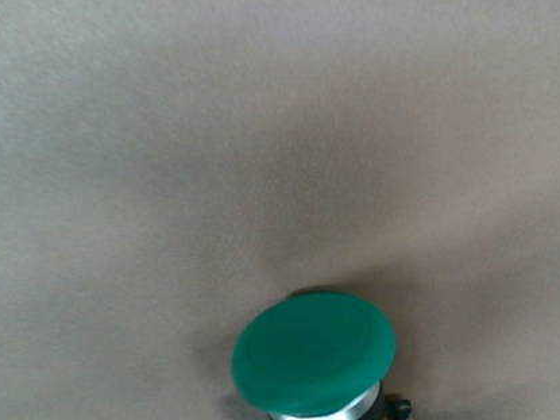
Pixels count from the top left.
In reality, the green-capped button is 0.037 meters wide.
